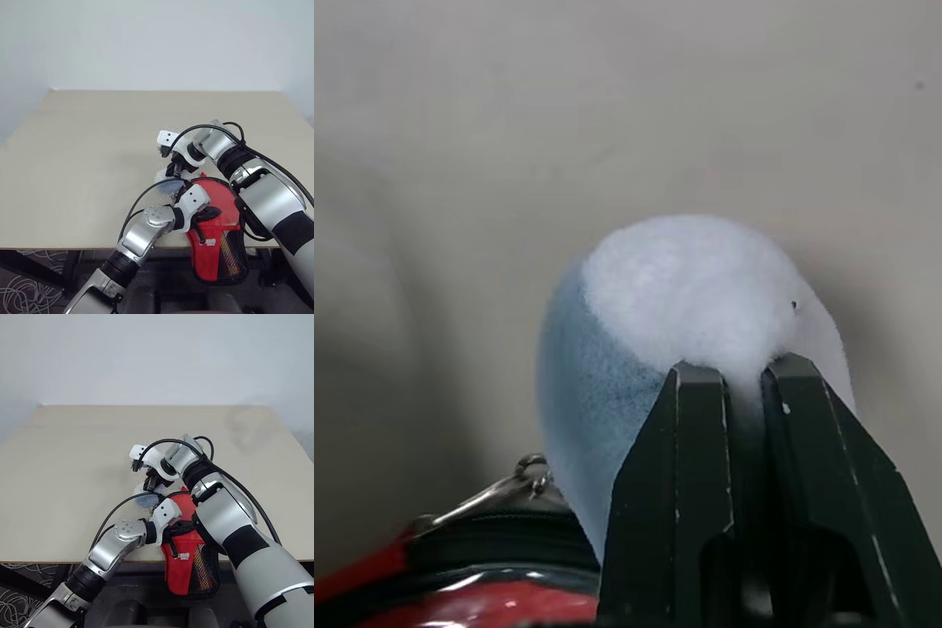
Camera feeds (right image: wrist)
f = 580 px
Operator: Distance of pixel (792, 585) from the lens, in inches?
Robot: 2.6 in from the camera.
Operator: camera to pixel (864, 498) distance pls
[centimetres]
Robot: About 6.3 cm from the camera.
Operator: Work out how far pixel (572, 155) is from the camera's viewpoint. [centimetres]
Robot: The depth is 17.9 cm.
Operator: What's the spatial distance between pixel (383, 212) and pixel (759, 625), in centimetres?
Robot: It comes to 15.8 cm.
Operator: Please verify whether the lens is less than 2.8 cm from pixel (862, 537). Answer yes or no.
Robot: no
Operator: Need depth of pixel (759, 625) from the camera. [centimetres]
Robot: Its depth is about 7.0 cm.
